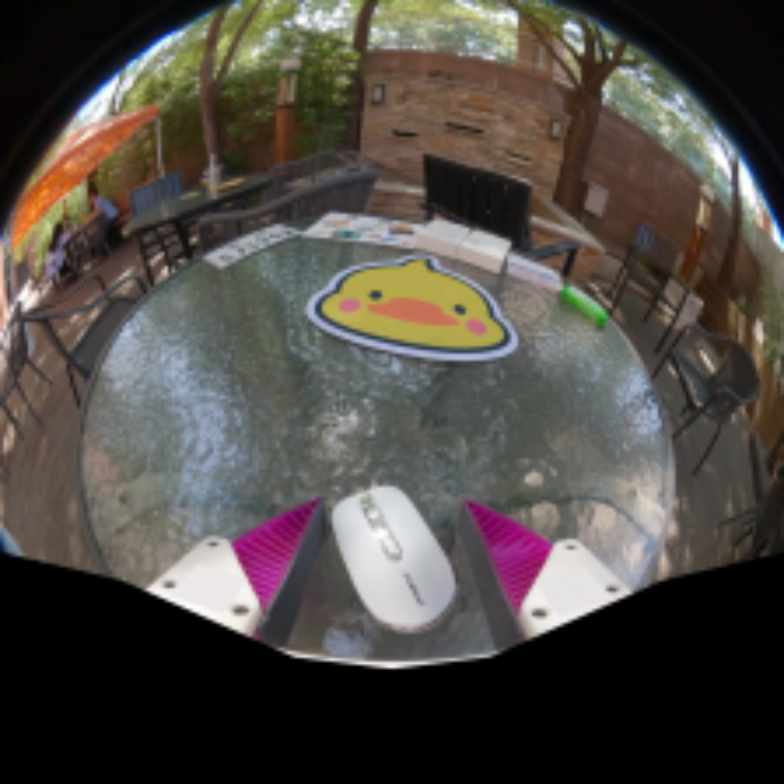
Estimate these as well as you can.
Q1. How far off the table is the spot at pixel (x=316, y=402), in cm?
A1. Its height is 0.0 centimetres.

